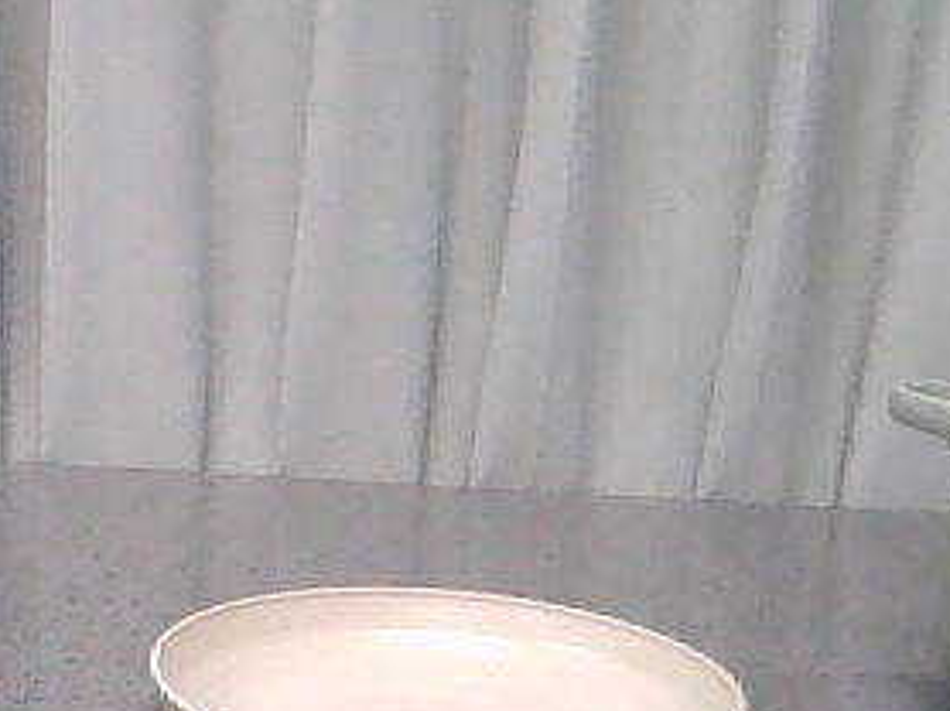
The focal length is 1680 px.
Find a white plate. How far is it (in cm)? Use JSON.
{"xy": [374, 702], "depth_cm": 59.4}
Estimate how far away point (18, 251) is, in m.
0.981
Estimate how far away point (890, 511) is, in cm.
98.8
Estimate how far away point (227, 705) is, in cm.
57.4
